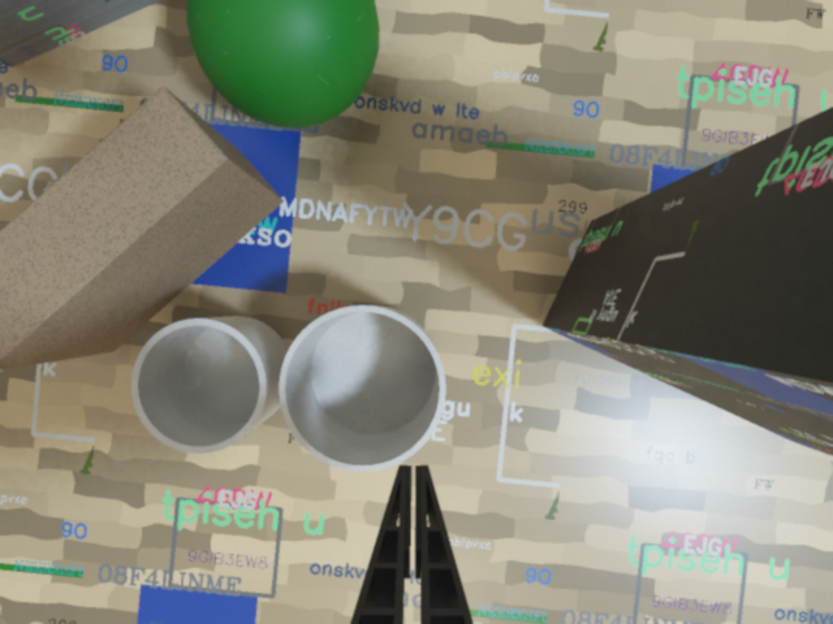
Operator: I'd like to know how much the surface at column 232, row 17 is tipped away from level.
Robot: 24 deg
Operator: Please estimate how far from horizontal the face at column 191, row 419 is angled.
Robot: 90 deg
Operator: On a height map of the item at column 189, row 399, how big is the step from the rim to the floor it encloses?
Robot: 3.8 cm
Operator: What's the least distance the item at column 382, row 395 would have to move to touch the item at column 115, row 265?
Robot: 5.3 cm
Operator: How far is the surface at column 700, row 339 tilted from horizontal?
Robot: 90 deg
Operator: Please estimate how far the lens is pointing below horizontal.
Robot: 89 deg
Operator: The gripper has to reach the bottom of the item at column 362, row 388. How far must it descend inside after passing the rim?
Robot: 4.5 cm
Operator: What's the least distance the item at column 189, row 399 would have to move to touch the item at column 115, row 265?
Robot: 1.8 cm
